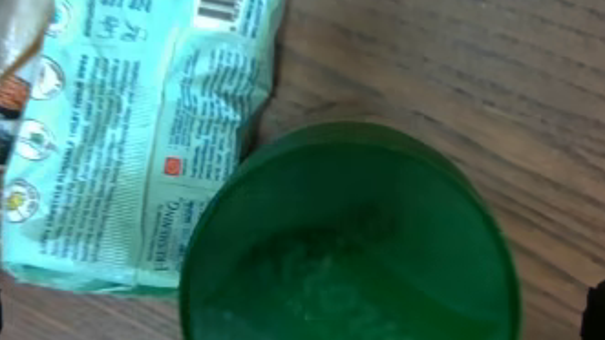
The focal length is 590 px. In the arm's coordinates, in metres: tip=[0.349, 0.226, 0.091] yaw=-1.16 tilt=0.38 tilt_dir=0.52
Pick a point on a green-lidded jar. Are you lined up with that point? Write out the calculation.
Green-lidded jar: pixel (353, 306)
Spot straight below the gripper: (305, 267)
Gap right in the picture ≈ 0.009 m
Gap up in the picture ≈ -0.007 m
Picture right, in the arm's axes = (cos(yaw), sin(yaw)) = (cos(-1.16), sin(-1.16)) = (0.399, -0.917)
Picture up, in the arm's axes = (-sin(yaw), cos(yaw)) = (0.917, 0.399)
Move = gap right · picture right + gap up · picture up = 0.009 · (0.399, -0.917) + (-0.007) · (0.917, 0.399) = (-0.003, -0.011) m
Target = tip + move = (0.349, 0.226) + (-0.003, -0.011) = (0.346, 0.215) m
Length of the move = √((-0.003)² + (-0.011)²) = 0.011 m
Lined up (within 0.02 m)? 0.011 < 0.02, so yes
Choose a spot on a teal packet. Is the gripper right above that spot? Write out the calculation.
Teal packet: pixel (150, 90)
Spot straight below the gripper: (305, 267)
Gap right in the picture ≈ -0.050 m
Gap up in the picture ≈ 0.030 m
Picture right, in the arm's axes = (cos(yaw), sin(yaw)) = (cos(-1.16), sin(-1.16)) = (0.399, -0.917)
Picture up, in the arm's axes = (-sin(yaw), cos(yaw)) = (0.917, 0.399)
Move = gap right · picture right + gap up · picture up = -0.050 · (0.399, -0.917) + 0.030 · (0.917, 0.399) = (0.008, 0.058) m
Target = tip + move = (0.349, 0.226) + (0.008, 0.058) = (0.357, 0.284) m
Length of the move = √(0.008² + 0.058²) = 0.059 m
Lined up (within 0.02 m)? 0.059 ≥ 0.02, so no
